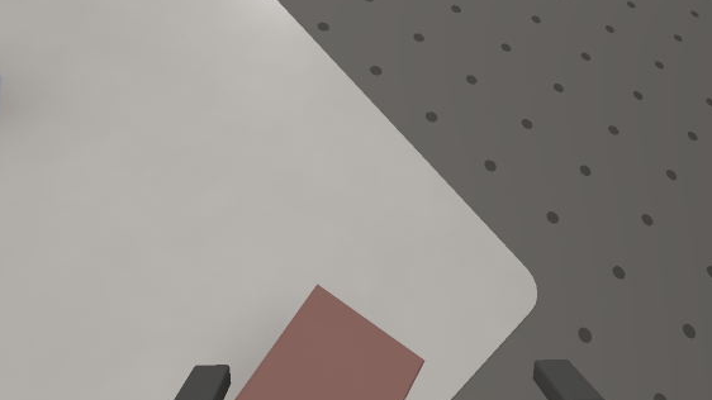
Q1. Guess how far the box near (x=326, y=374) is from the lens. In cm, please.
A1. 12.0 cm

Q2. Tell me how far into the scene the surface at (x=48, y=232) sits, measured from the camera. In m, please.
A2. 0.207 m

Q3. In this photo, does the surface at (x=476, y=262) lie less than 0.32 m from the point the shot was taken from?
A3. yep

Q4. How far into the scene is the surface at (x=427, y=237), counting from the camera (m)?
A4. 0.248 m

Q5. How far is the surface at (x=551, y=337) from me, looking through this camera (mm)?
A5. 237 mm

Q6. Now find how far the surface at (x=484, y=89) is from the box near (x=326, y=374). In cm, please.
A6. 25.6 cm

